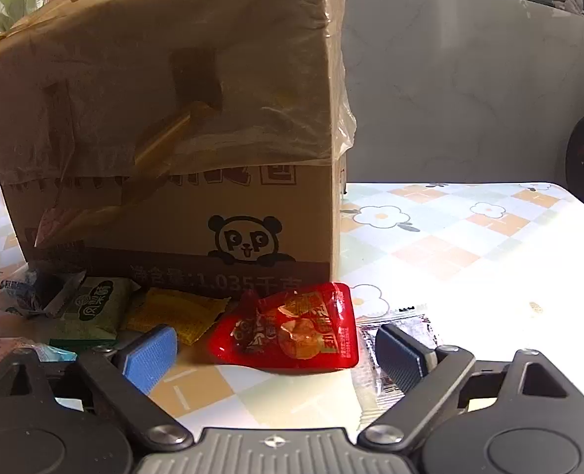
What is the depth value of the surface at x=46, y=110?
0.208 metres or so.
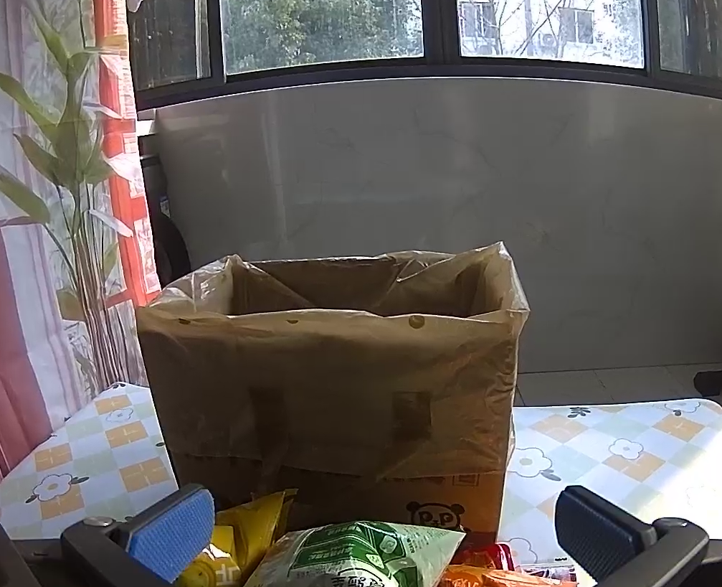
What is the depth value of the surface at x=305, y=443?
0.403 metres or so.
